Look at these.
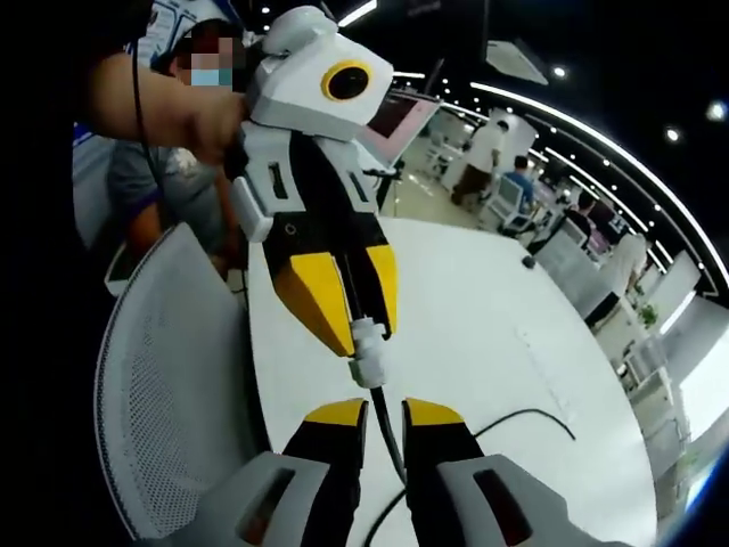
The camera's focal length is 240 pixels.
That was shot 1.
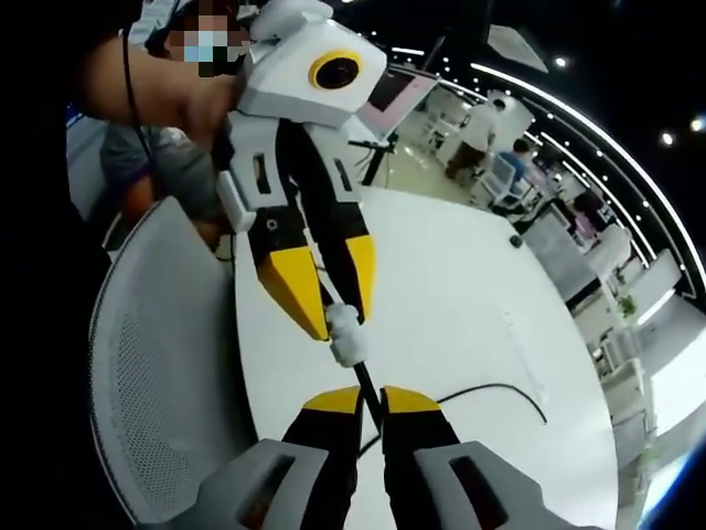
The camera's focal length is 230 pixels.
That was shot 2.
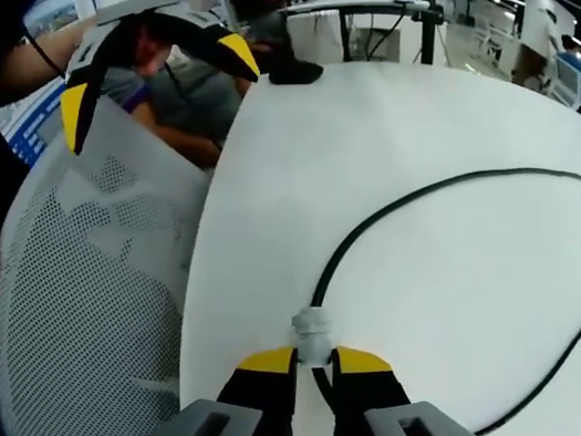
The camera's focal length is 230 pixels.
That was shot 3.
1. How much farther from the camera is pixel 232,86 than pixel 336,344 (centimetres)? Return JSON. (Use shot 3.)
{"result_cm": 47.5}
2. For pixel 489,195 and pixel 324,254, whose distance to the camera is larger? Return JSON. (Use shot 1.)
{"result": "pixel 489,195"}
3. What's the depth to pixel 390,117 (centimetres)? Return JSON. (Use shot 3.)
{"result_cm": 25.4}
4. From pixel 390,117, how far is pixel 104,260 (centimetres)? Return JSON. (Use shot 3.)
{"result_cm": 34.4}
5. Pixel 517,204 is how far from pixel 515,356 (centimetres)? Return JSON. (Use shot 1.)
{"result_cm": 257.8}
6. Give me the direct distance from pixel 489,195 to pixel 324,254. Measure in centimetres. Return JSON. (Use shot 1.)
{"result_cm": 379.8}
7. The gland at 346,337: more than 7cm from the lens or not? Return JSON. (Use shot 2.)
{"result": true}
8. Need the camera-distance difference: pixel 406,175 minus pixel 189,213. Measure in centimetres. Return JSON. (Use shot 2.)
{"result_cm": 223.9}
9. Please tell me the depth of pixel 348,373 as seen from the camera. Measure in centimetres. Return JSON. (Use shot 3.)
{"result_cm": 7.5}
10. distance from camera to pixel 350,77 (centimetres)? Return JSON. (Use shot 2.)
{"result_cm": 10.1}
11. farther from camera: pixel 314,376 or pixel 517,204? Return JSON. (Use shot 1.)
{"result": "pixel 517,204"}
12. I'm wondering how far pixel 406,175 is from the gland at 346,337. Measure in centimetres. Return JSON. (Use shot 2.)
{"result_cm": 303.6}
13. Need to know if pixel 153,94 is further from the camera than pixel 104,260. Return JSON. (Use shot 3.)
{"result": true}
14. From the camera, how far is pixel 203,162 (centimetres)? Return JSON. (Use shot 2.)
{"result_cm": 50.9}
